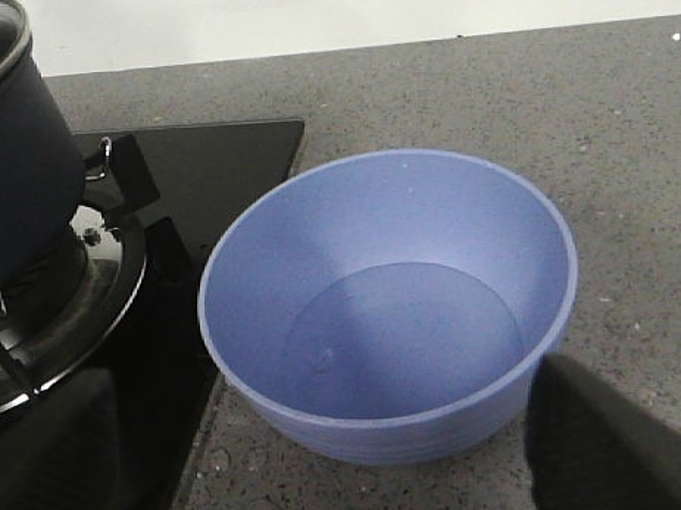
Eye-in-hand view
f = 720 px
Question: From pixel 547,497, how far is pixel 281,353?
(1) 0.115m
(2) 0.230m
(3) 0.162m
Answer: (2)

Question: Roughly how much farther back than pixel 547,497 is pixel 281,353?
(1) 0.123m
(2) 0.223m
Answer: (2)

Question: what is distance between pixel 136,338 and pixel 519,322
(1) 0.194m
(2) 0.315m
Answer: (1)

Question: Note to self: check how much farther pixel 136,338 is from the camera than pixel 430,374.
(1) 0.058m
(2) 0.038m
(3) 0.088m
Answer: (1)

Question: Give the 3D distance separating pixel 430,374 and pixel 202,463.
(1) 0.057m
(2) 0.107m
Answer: (2)

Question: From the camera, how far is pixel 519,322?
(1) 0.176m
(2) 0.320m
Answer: (2)

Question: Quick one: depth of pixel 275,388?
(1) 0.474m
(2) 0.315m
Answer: (2)

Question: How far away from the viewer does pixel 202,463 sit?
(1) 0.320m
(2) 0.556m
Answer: (1)

